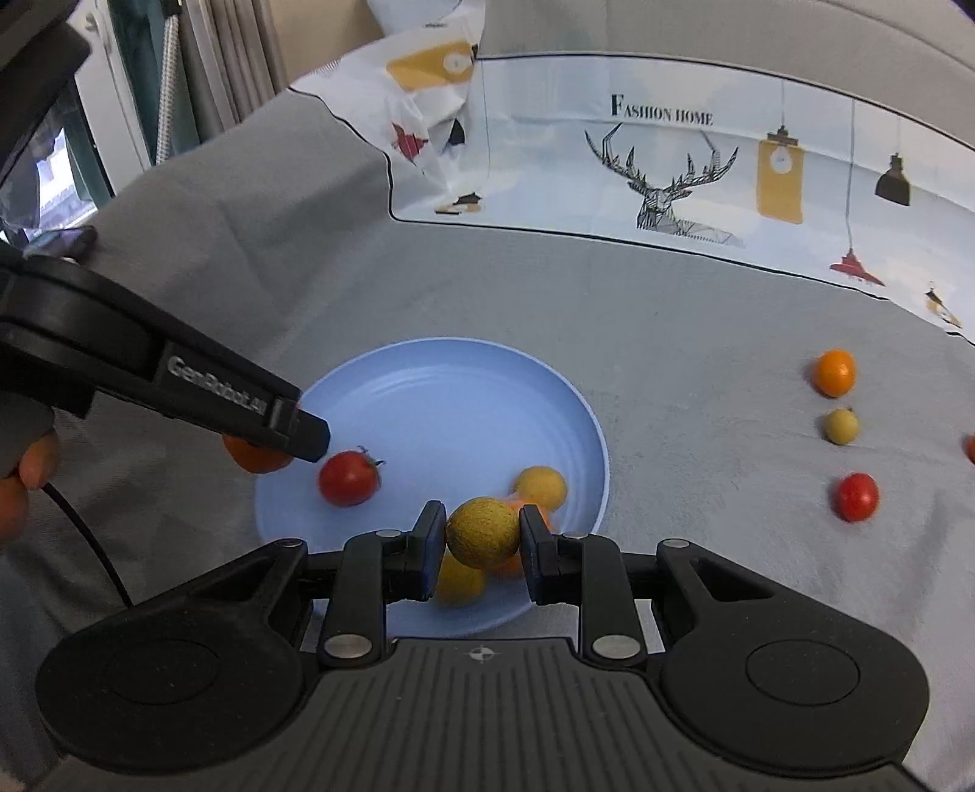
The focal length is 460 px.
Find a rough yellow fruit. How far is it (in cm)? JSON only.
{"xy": [482, 532], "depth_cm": 11.9}
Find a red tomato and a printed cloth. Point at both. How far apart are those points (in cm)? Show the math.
Red tomato: at (348, 479), depth ≈ 23.7 cm
Printed cloth: at (671, 153), depth ≈ 45.6 cm
Offset in the image plane ≈ 45.7 cm
Depth offset = 45.6 − 23.7 = 21.9 cm
Straight-line distance = √(offset in the image plane² + depth offset²) = √(45.7² + 21.9²) = 50.7 cm
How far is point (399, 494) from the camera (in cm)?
25.0
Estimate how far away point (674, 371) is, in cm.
30.3
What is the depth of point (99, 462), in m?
0.215
